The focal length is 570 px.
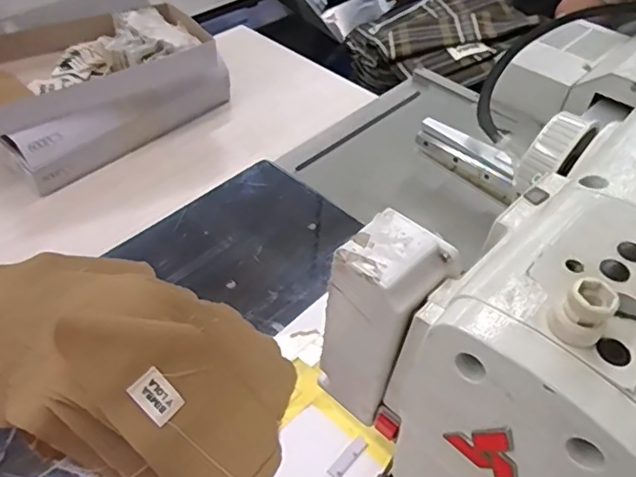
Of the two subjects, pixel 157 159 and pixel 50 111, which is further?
pixel 157 159

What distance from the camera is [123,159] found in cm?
70.1

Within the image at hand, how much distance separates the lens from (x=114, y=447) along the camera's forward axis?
16.62 inches

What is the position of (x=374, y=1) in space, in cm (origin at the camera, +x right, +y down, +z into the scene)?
(13.8, -60.4, 146.1)

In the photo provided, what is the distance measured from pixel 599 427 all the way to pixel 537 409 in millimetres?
22

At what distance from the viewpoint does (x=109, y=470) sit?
1.387 feet

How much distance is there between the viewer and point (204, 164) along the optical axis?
2.345 ft

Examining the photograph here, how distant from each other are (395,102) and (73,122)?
447 millimetres

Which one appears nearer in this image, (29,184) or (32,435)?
(32,435)

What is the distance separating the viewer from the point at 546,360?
229mm

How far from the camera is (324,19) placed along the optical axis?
4.508 feet

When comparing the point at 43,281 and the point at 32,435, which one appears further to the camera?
the point at 43,281

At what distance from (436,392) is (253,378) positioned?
0.246 m

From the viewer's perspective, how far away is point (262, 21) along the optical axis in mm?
2312

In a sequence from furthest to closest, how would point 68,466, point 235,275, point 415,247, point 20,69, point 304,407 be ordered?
point 20,69 > point 235,275 > point 304,407 > point 68,466 > point 415,247

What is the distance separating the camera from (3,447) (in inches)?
16.90

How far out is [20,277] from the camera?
538mm

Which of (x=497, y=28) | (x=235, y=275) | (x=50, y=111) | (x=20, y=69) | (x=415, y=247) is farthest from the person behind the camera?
(x=497, y=28)

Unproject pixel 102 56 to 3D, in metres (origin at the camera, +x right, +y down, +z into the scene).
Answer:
(-0.288, -0.241, 0.731)

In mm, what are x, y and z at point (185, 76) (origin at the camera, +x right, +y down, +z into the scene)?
(-176, -212, 729)

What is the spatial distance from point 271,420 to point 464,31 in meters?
0.772

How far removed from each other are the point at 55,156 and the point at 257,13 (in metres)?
1.821

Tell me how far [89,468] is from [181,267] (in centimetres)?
21.1
